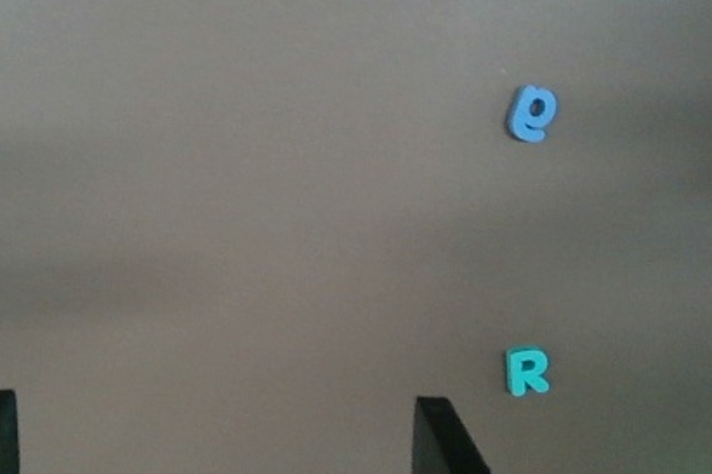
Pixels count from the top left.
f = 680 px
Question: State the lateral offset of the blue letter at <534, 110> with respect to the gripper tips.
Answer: 18.1cm right

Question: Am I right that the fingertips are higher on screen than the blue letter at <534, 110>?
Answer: no

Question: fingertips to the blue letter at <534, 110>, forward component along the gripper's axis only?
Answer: 26.1cm

